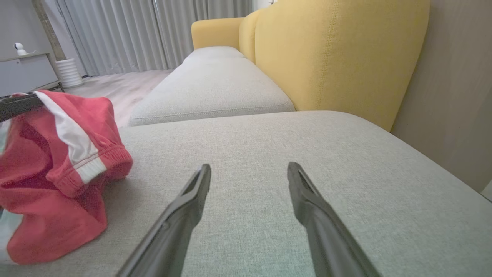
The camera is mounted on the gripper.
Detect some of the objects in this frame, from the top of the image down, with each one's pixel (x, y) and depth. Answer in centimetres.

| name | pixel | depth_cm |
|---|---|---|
| gray curtain | [108, 37] | 304.9 |
| white plant pot | [70, 77] | 256.8 |

